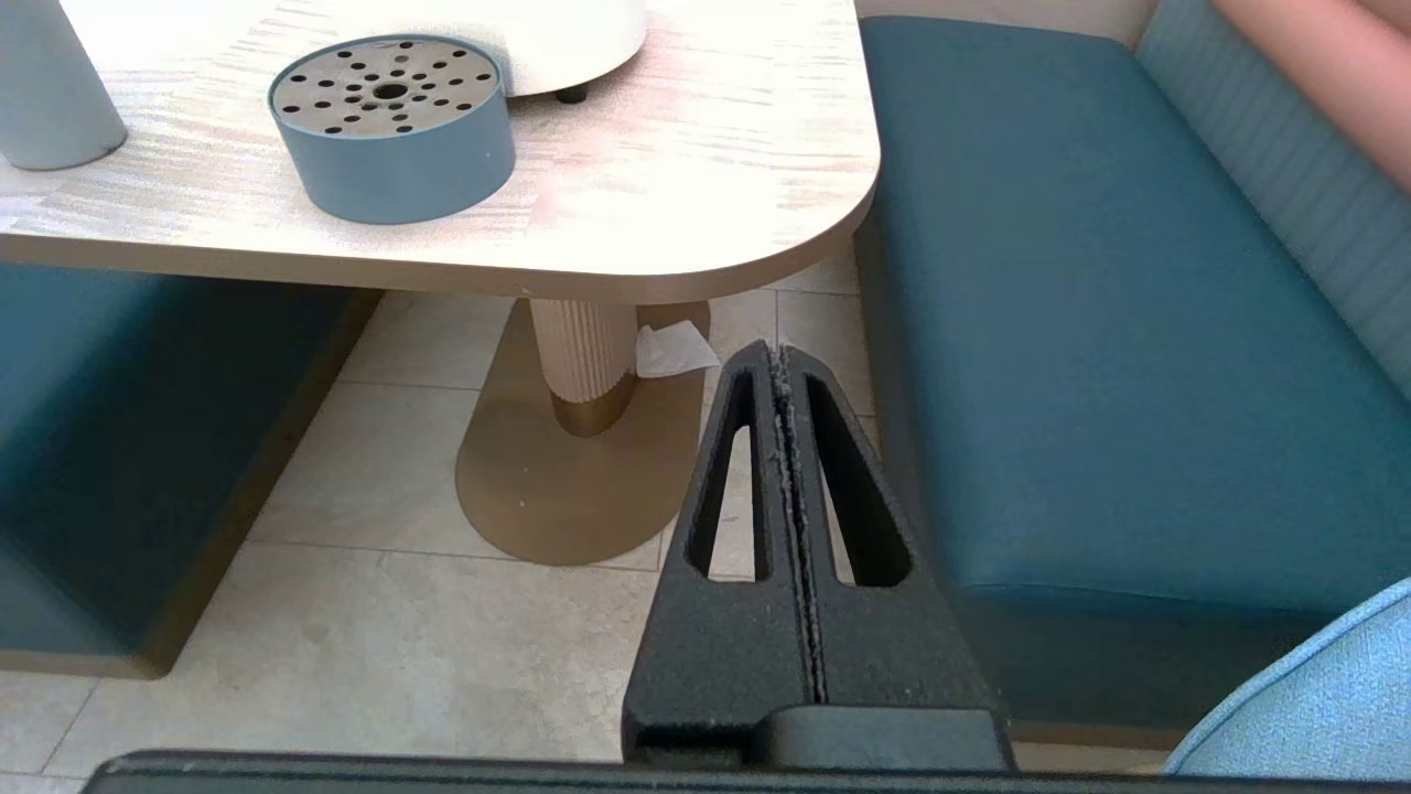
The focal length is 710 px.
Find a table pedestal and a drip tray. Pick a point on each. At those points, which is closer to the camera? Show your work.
Table pedestal: pixel (585, 364), depth ≈ 108.3 cm
Drip tray: pixel (390, 132), depth ≈ 34.6 cm
Compare the depths: 34.6 < 108.3
Answer: drip tray
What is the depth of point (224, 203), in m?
0.38
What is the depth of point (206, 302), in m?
0.89
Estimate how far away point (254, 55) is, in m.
0.49
